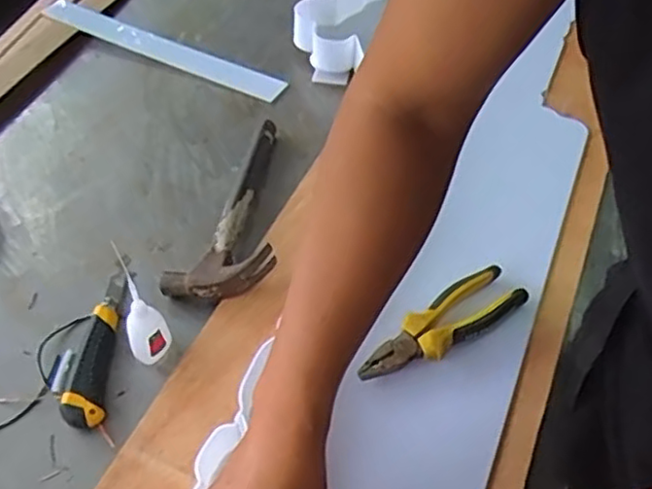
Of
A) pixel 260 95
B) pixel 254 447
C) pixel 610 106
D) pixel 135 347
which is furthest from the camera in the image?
pixel 260 95

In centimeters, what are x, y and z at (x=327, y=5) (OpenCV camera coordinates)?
(0.1, -36.4, 101.0)

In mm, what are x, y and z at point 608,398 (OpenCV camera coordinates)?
(222, 122, 545)

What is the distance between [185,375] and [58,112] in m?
0.507

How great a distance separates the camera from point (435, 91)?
42.1 cm

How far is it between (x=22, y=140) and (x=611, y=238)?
77.2cm

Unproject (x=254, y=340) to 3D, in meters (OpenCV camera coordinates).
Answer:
(-0.075, 0.099, 0.675)

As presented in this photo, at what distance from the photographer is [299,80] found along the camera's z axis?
39.22 inches

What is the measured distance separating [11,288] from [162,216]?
19.6 centimetres

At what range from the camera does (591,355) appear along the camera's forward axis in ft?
1.851

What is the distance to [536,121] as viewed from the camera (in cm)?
90.2

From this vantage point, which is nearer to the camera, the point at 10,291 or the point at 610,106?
the point at 610,106

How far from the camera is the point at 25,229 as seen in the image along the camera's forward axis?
0.790 meters

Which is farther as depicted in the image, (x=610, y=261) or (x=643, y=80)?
(x=610, y=261)

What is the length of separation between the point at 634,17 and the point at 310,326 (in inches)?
10.18

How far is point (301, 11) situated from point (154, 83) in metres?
0.246

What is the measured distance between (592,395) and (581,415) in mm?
24

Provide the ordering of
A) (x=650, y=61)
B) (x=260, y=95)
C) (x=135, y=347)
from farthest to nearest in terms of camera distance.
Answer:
(x=260, y=95), (x=135, y=347), (x=650, y=61)

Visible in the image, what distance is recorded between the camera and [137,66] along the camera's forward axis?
3.307 ft

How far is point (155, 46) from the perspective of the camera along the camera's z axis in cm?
104.6

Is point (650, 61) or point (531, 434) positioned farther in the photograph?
point (531, 434)

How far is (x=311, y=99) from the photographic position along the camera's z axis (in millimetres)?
972

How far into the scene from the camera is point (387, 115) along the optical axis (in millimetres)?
432
